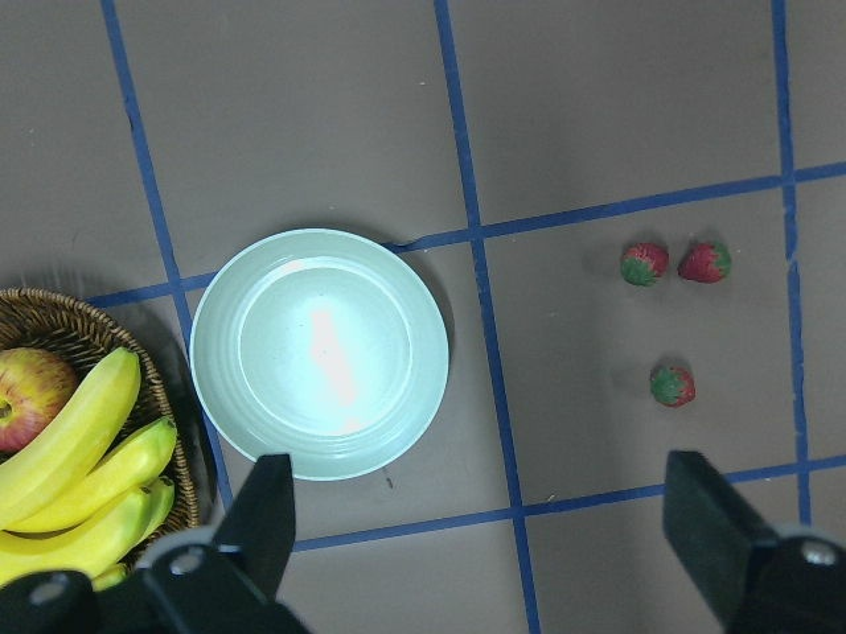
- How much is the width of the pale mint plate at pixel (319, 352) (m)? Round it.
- 0.20 meters
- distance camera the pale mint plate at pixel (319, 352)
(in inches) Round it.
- 19 inches
